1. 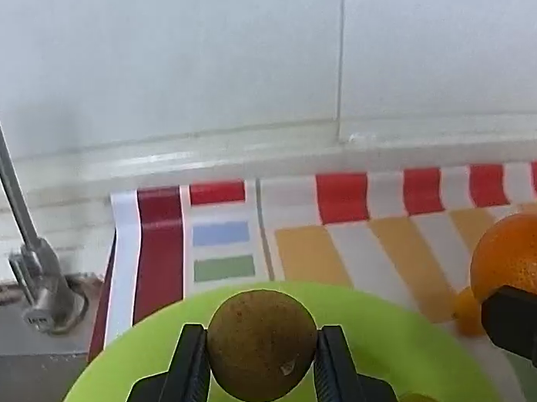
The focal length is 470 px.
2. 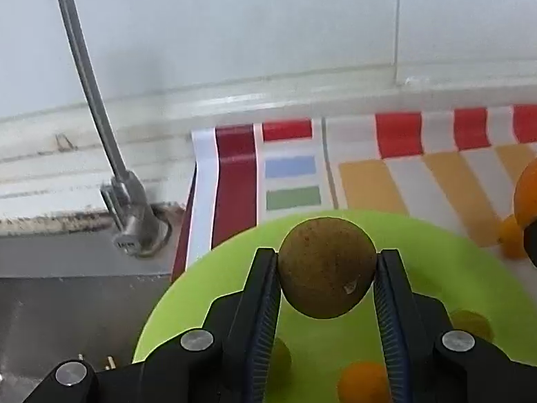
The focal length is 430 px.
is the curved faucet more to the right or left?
left
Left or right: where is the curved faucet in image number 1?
left
